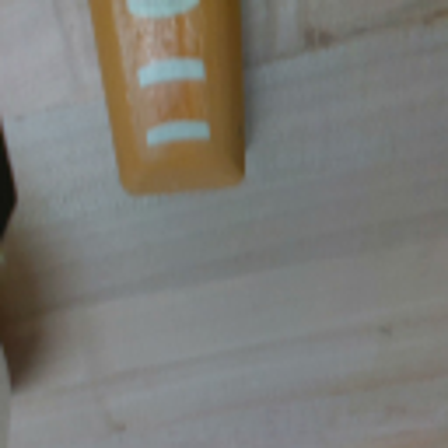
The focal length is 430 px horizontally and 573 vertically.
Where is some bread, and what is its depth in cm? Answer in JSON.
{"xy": [173, 92], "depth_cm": 13.3}
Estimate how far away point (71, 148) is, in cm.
17.1
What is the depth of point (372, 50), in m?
0.156
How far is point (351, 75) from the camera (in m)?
0.160
